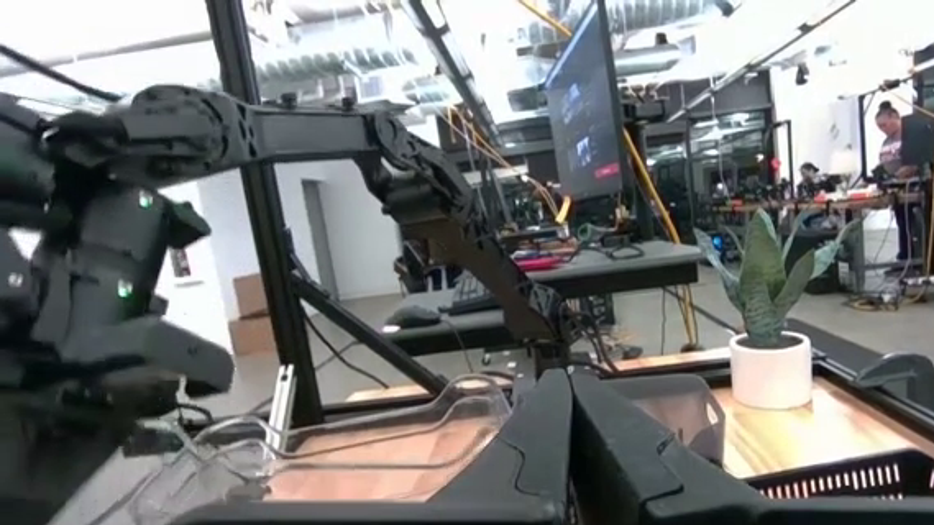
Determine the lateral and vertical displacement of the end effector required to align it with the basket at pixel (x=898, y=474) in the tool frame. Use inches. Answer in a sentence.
In the gripper's frame, pointing the fingers straight at the basket at pixel (x=898, y=474) calls for a shift of 11.4in right and 8.8in down.
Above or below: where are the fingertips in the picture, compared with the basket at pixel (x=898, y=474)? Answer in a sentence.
The fingertips appear above the basket at pixel (x=898, y=474) in the picture.
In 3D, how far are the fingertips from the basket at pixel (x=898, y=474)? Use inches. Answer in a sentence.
From the fingertips, the distance to the basket at pixel (x=898, y=474) comes to 17.4in.
